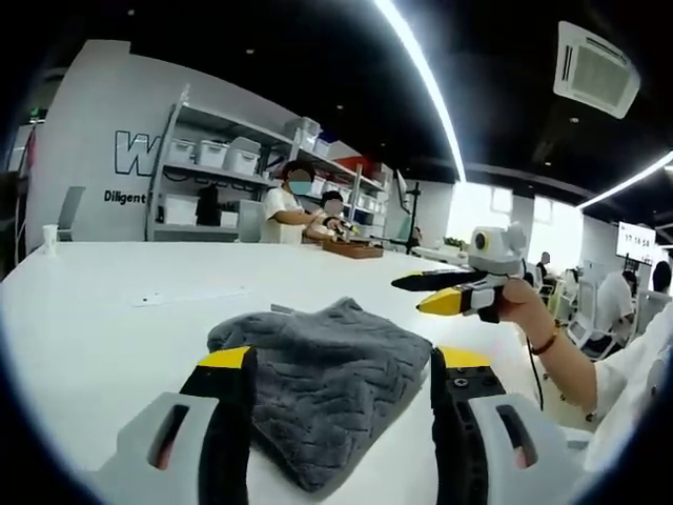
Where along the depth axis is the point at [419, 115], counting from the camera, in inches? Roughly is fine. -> About 113 in.
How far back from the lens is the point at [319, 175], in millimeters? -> About 3768 mm.
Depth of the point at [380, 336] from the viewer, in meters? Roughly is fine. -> About 0.26 m.
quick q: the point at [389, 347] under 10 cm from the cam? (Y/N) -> N.
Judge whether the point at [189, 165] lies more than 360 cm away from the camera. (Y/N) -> N.
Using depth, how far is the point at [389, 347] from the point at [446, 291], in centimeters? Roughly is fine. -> About 9 cm.
